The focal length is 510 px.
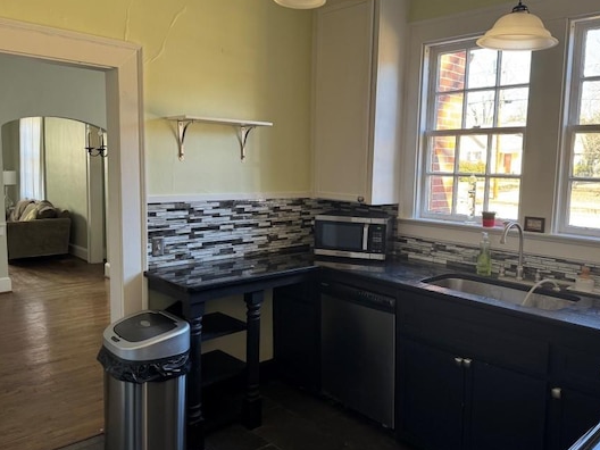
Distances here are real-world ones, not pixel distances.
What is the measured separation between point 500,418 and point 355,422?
95 cm

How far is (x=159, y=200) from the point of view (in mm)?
2929

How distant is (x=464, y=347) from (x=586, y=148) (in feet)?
4.05

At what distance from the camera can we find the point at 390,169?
130 inches

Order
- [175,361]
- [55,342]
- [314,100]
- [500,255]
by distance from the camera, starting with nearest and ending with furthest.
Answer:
[175,361] < [500,255] < [314,100] < [55,342]

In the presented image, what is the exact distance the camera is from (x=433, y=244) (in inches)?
127

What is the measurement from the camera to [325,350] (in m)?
3.15

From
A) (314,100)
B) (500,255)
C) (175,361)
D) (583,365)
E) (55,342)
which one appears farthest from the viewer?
(55,342)

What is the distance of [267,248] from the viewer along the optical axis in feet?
11.3

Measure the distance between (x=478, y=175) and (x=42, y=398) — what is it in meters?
3.03

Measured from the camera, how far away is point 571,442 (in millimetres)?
2050

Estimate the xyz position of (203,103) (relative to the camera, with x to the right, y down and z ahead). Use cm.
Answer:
(-57, -72, 307)

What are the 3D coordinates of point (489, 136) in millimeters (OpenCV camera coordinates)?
(1133, -527, 3008)

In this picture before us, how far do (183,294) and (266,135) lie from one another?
1.30 metres

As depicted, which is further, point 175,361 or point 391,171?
point 391,171

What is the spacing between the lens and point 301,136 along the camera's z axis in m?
3.57

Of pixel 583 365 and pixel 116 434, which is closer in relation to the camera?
pixel 583 365

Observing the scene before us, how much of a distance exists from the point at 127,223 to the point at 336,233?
126cm

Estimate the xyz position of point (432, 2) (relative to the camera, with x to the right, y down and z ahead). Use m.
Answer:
(0.83, -1.39, 3.14)

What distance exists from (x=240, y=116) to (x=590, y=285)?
2.21 m

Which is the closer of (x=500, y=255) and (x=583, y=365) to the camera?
(x=583, y=365)

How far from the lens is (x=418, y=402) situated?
263 cm

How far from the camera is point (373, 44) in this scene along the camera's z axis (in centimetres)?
312
